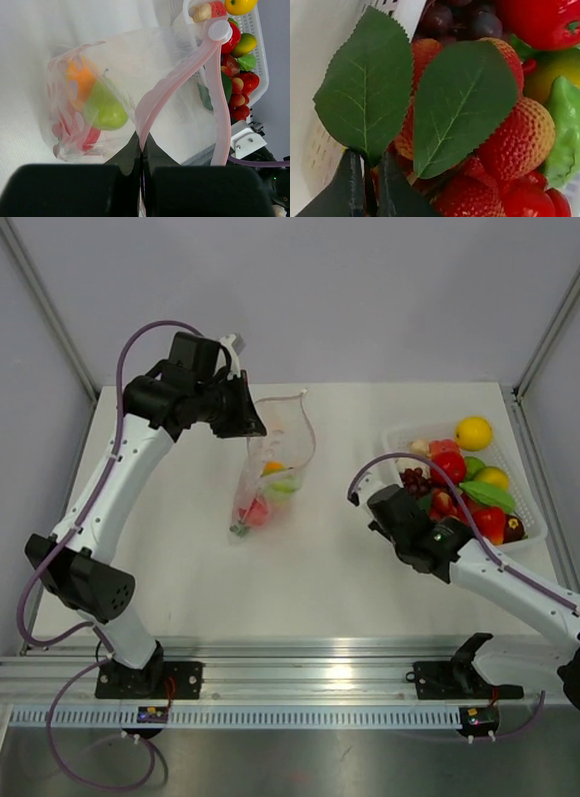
If you stretched a string from the spot at pixel column 483, row 78 straight to the spot at pixel column 551, row 33, how long would it be? Round it. Tell me briefly.
About 12 cm.
What's the camera's distance to the spot at pixel column 421, row 98? Round it. Tell me briefly.
Maybe 16 cm.
How much farther into the scene does the spot at pixel column 295, row 76 lie than the spot at pixel column 489, row 187? Round it. Tell me briefly.
It's 6 cm farther away.
